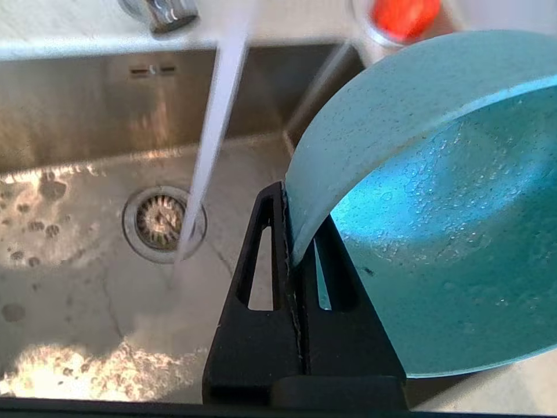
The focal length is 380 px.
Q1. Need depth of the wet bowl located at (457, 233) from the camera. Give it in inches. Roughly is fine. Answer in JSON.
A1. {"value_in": 6}

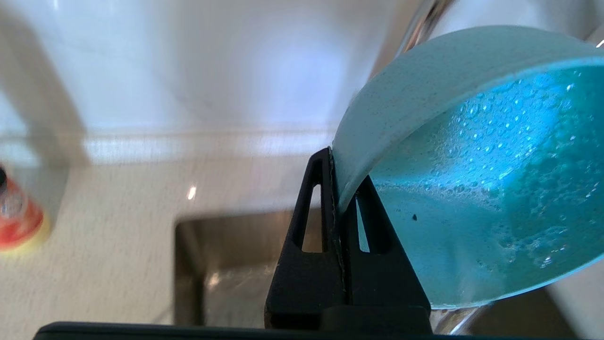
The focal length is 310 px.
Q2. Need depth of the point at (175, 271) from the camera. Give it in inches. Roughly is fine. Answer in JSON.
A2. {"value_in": 13}

